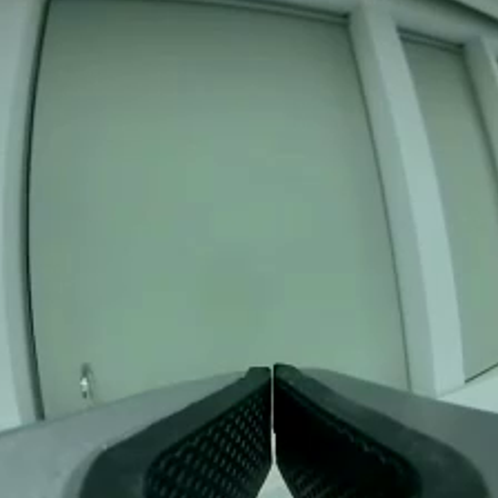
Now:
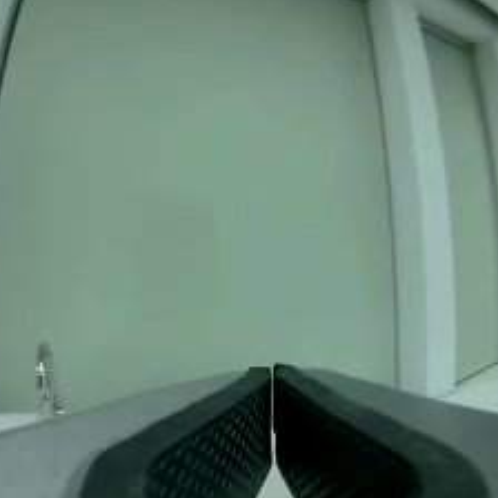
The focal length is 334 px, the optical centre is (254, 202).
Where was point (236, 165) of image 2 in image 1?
[237, 197]
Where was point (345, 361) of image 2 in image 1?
[354, 362]
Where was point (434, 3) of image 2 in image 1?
[415, 14]
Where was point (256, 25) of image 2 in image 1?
[244, 67]
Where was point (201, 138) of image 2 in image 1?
[203, 177]
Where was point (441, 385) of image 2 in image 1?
[449, 381]
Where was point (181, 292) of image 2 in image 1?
[198, 311]
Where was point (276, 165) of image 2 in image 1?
[273, 192]
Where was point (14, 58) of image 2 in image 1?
[38, 128]
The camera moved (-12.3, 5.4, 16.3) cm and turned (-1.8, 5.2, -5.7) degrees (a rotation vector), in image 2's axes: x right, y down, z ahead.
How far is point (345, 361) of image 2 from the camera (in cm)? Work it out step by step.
In image 1: (354, 362)
Lens distortion: too large to triangulate
Depth by eye ≈ 124.1 cm
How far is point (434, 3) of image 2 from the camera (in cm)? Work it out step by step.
In image 1: (415, 14)
Lens distortion: too large to triangulate
Depth by eye ≈ 165.6 cm
